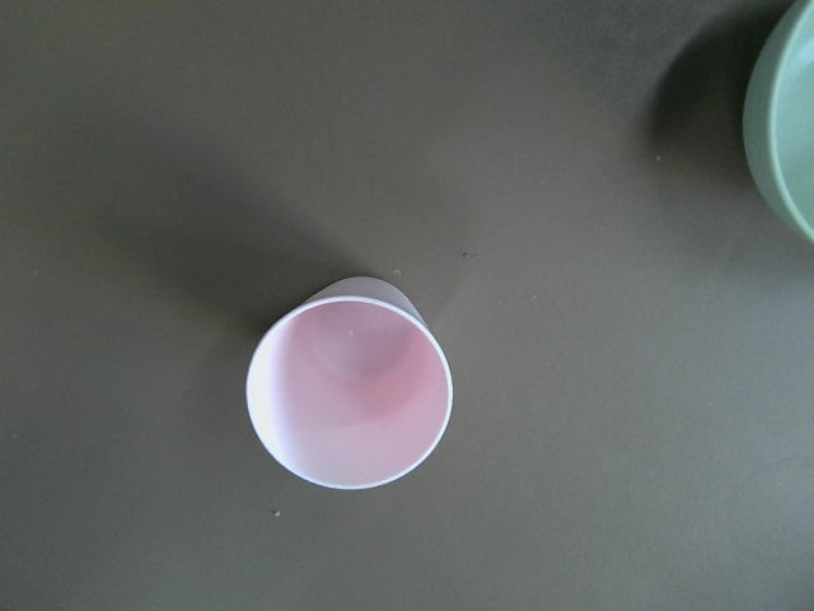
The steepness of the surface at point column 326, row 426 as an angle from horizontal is 79 deg.
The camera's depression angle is 75 deg.
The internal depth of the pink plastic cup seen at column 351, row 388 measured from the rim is 0.075 m.
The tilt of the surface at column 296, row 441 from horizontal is 70 deg.
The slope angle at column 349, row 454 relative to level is 71 deg.
